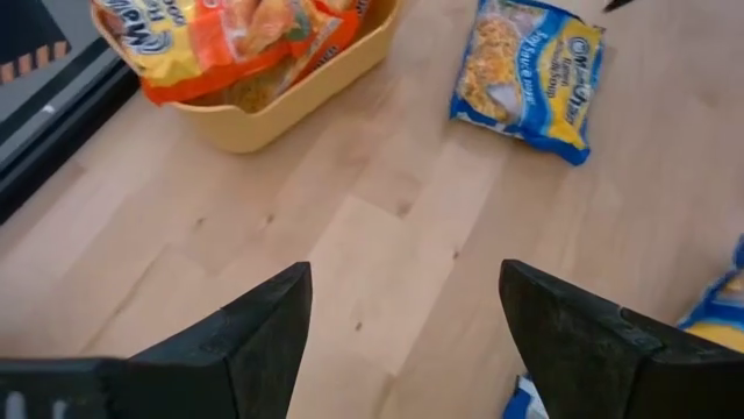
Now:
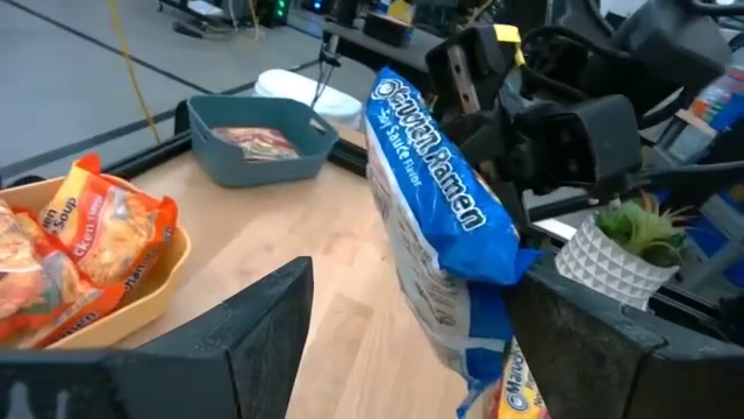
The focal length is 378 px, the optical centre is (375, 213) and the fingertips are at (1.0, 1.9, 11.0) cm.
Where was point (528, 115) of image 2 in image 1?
out of view
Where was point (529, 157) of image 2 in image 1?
out of view
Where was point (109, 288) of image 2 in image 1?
[346, 16]
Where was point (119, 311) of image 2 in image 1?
[353, 46]
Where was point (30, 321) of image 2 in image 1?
[292, 49]
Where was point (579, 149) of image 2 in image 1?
out of view
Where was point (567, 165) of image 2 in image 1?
out of view
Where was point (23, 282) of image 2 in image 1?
[278, 6]
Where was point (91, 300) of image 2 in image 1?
[332, 30]
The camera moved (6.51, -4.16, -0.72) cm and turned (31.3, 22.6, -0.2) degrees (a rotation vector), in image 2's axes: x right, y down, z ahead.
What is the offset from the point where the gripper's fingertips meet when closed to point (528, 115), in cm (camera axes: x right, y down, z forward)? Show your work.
Match in image 1: out of view, so can't triangulate
Depth ≈ 24.8 cm
Right of the camera = (x − centre x) × depth ÷ focal length = (528 − 375) × 24.8 ÷ 378 = 10.0 cm
Down from the camera = (y − centre y) × depth ÷ focal length = (115 − 213) × 24.8 ÷ 378 = -6.4 cm
From the fingertips = (right, down, depth) − fingertips = (10.0, -6.4, 24.8) − (1.0, 1.9, 11.0) = (9.0, -8.3, 13.8) cm
Would closing now pinch that exact spot? no
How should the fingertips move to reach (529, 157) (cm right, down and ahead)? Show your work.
Match in image 1: out of view, so can't triangulate
Depth ≈ 24.8 cm
Right of the camera = (x − centre x) × depth ÷ focal length = (529 − 375) × 24.8 ÷ 378 = 10.1 cm
Down from the camera = (y − centre y) × depth ÷ focal length = (157 − 213) × 24.8 ÷ 378 = -3.7 cm
From the fingertips = (right, down, depth) − fingertips = (10.1, -3.7, 24.8) − (1.0, 1.9, 11.0) = (9.1, -5.6, 13.8) cm
Would closing now pinch that exact spot? no
